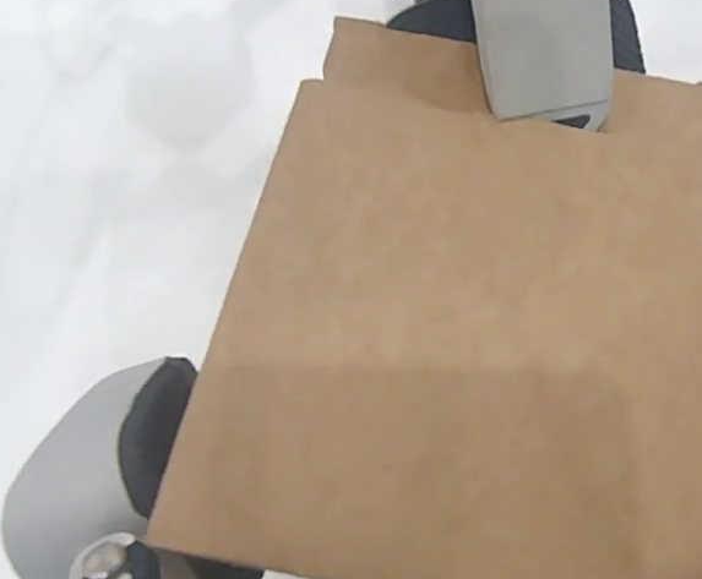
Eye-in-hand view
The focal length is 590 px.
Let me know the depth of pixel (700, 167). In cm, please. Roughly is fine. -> Roughly 9 centimetres.
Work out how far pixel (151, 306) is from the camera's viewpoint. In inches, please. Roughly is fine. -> It's about 8 inches away.
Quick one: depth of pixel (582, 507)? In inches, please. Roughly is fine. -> Pixel (582, 507) sits about 3 inches away.
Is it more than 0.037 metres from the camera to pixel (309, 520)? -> yes
